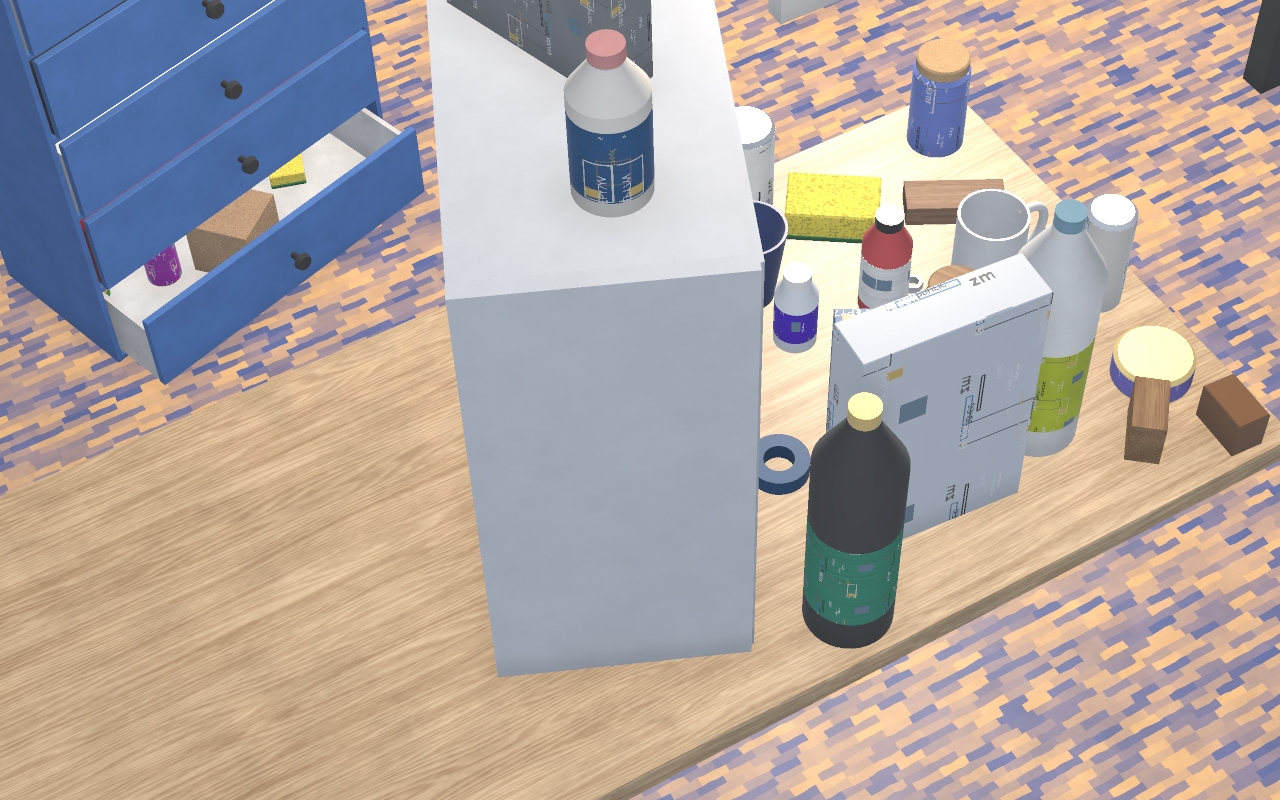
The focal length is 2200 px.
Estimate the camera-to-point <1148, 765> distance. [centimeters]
282 cm.
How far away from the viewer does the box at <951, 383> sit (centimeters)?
Roughly 200 cm.
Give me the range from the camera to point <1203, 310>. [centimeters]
Approximately 331 cm.
